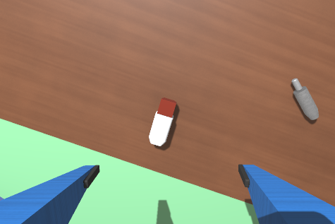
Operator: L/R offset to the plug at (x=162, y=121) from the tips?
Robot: 1.2 centimeters left
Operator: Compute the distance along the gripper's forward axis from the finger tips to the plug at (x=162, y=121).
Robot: roughly 9.1 centimeters
